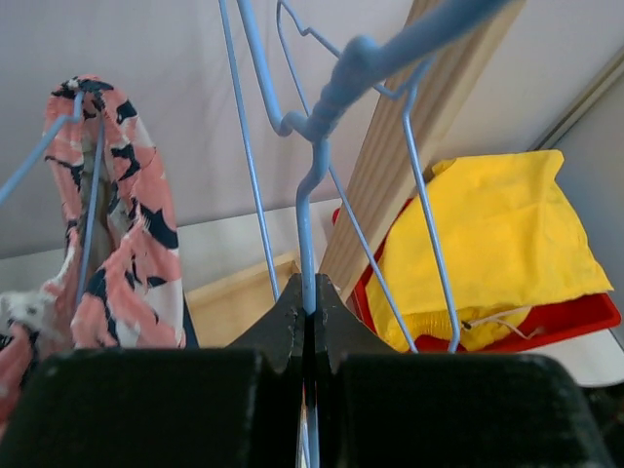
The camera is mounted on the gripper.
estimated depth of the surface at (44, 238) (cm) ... 58.1
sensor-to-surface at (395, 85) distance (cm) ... 23.1
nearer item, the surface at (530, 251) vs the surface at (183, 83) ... surface at (183, 83)
